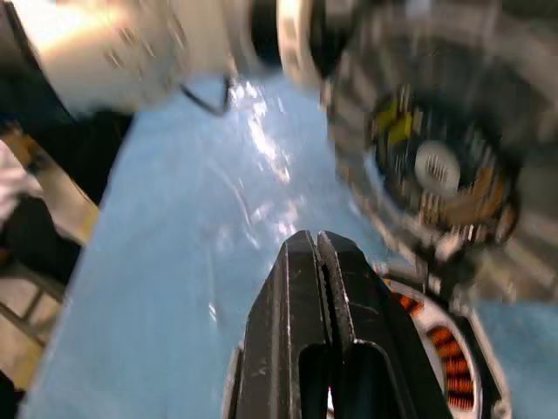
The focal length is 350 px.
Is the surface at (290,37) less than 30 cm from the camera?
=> yes
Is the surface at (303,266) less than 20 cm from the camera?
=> yes
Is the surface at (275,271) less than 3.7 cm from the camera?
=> no
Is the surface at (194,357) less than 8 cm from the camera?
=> no
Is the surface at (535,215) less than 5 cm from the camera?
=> no
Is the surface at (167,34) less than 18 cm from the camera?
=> yes
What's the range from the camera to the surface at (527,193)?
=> 7.7 cm
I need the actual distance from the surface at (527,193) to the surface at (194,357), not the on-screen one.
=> 16.9 cm
